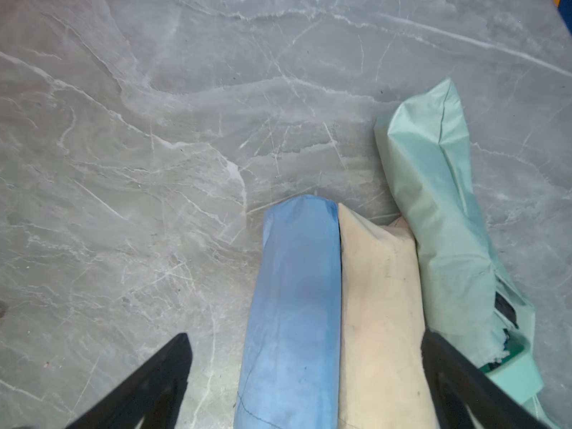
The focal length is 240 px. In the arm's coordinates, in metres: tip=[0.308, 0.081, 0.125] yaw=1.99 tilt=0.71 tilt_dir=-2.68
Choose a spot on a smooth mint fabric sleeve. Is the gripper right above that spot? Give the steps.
Smooth mint fabric sleeve: at (423, 137)
Where the gripper would land: (313, 318)
Offset right in the picture: about 0.086 m
Offset up in the picture: about 0.124 m
Picture right, in the arm's axes = (cos(yaw), sin(yaw)) = (cos(1.99), sin(1.99)) = (-0.407, 0.913)
Picture up, in the arm's axes = (-sin(yaw), cos(yaw)) = (-0.913, -0.407)
Move = offset right * picture right + offset up * picture up = 0.086 * (-0.407, 0.913) + 0.124 * (-0.913, -0.407) = (-0.148, 0.028) m
Goal = tip + move = (0.308, 0.081) + (-0.148, 0.028) = (0.160, 0.109) m
Length of the move = sqrt((-0.148)^2 + 0.028^2) = 0.151 m
Lined up (within 0.02 m)? 0.151 >= 0.02, so no
